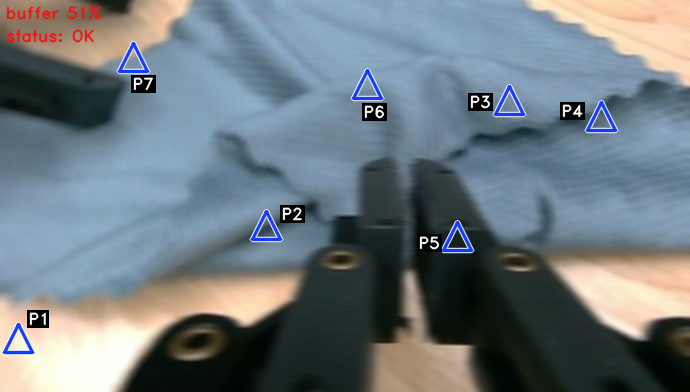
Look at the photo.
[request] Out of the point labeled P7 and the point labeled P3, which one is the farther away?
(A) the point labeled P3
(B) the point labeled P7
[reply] B
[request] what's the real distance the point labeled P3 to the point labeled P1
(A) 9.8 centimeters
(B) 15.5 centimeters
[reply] B
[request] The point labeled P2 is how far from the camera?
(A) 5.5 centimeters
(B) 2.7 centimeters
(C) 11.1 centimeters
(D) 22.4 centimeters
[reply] C
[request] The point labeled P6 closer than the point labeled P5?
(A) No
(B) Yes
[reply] A
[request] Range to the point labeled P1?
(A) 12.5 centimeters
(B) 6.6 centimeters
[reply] A
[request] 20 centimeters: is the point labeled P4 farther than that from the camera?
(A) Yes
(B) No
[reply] B
